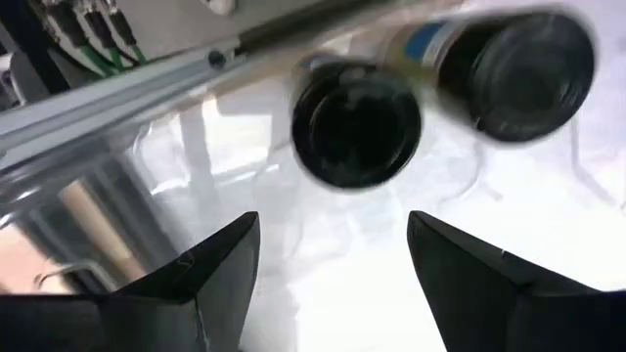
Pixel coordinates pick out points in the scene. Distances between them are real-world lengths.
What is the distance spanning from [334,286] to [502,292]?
22.1 cm

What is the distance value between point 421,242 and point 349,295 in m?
0.198

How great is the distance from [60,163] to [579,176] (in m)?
0.354

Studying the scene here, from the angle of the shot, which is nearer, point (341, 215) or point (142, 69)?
point (142, 69)

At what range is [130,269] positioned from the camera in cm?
23.8

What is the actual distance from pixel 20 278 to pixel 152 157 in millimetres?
142

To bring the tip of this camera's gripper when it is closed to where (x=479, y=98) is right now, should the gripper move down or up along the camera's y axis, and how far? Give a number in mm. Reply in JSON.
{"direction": "up", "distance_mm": 44}

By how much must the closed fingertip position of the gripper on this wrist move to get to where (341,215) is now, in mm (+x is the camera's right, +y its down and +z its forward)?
(14, 12, 135)

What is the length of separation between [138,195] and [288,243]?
11.5 centimetres

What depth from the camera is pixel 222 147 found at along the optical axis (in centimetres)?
21.8

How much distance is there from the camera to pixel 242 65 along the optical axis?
0.194 m

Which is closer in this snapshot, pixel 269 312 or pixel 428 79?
pixel 428 79

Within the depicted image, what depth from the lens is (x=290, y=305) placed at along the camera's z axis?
276 mm

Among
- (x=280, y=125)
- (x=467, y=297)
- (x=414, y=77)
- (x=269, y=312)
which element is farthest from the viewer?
(x=269, y=312)

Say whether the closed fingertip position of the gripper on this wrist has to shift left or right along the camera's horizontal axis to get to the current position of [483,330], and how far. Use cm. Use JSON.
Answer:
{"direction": "right", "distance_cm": 2.8}

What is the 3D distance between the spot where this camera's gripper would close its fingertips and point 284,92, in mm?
124

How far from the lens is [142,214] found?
228 mm

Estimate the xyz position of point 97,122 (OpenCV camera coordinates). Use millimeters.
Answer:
(-98, -25, 146)

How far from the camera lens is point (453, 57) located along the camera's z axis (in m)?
0.109

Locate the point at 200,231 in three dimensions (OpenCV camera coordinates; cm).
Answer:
(-8.4, 4.2, 24.2)

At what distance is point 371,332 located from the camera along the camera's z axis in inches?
11.65

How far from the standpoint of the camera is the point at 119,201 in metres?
0.218

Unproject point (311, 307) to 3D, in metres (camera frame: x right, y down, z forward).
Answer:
(0.002, 0.115, 0.279)

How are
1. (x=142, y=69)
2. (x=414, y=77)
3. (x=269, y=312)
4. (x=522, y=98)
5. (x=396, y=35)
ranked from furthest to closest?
1. (x=269, y=312)
2. (x=396, y=35)
3. (x=142, y=69)
4. (x=414, y=77)
5. (x=522, y=98)

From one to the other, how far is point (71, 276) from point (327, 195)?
20.2 centimetres

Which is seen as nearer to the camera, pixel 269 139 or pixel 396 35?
pixel 396 35

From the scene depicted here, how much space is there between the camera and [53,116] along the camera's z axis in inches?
5.27
